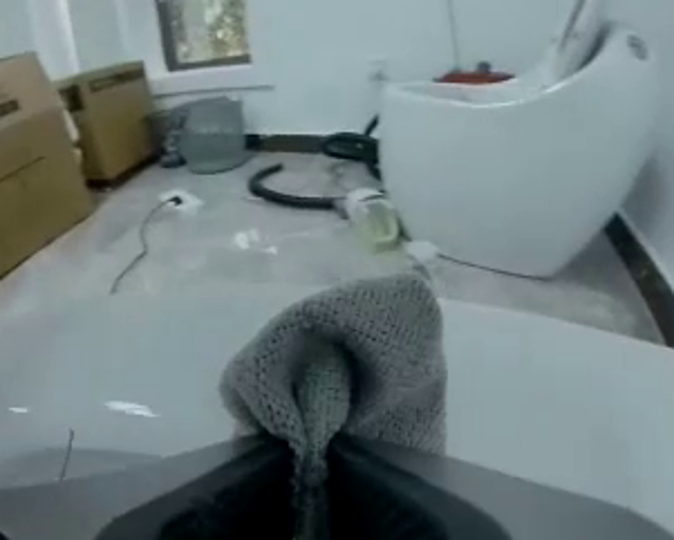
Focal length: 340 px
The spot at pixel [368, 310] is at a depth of 0.103 meters.
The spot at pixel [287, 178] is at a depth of 1.449 meters.
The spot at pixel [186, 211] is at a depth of 1.217 meters.
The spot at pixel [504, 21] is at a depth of 1.144 meters.
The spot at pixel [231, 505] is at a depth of 0.070 meters.
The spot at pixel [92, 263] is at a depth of 0.952 meters.
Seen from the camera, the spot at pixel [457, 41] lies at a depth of 1.255 meters.
